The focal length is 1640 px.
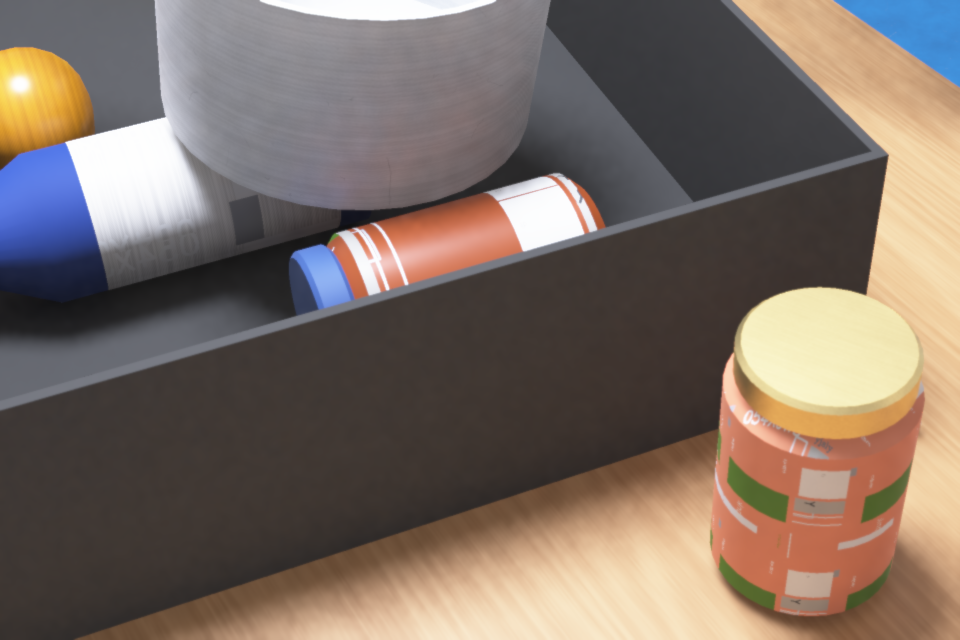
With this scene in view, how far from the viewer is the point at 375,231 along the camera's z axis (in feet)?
2.191

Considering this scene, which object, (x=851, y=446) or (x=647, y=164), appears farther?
(x=647, y=164)

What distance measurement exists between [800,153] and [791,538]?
6.92 inches

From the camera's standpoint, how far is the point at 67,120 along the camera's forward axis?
2.551 ft

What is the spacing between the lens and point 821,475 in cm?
54.8

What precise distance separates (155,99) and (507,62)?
273 millimetres

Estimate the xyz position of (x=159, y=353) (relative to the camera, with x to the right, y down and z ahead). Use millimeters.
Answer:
(-141, 15, 720)

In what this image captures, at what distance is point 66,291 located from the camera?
0.716 metres

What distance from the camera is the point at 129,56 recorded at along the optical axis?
0.901m

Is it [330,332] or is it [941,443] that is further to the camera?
[941,443]

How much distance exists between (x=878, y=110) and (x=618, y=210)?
0.160 meters

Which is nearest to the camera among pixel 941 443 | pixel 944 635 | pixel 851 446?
pixel 851 446

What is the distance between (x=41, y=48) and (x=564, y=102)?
0.968 feet

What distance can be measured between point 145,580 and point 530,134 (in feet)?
1.089

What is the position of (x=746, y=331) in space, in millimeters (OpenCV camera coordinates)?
(91, 4, 561)

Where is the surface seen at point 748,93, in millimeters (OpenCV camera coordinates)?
(114, -96, 700)

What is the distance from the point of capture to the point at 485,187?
801 millimetres

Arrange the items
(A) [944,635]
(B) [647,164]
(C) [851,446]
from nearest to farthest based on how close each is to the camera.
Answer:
(C) [851,446]
(A) [944,635]
(B) [647,164]

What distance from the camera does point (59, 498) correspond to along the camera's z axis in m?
0.563

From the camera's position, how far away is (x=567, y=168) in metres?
0.810

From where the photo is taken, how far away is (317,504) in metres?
0.614

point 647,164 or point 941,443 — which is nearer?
point 941,443

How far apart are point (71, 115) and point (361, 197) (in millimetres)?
183
